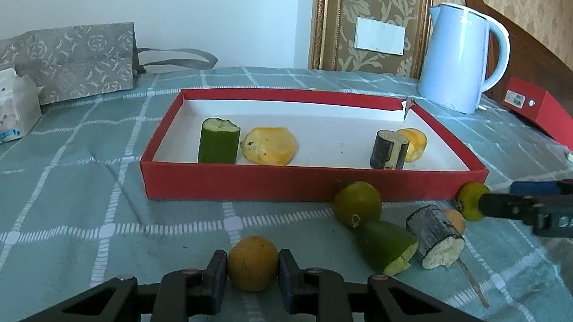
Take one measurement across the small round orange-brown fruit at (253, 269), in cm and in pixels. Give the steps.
True size ≈ 2.9 cm
Edges: (253, 235), (253, 292)
Apparent size = 292 - 235 = 57 px
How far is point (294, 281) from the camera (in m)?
0.10
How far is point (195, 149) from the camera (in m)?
0.29
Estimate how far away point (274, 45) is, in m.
0.76
